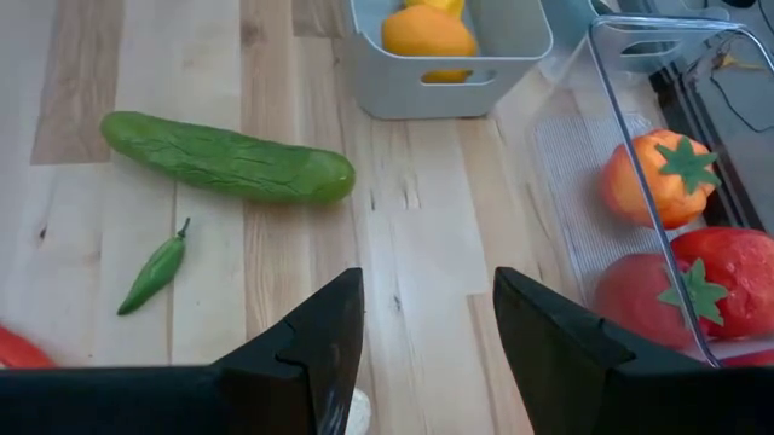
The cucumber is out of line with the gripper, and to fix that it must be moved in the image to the right.
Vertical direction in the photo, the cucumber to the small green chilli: down.
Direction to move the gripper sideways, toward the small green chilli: left.
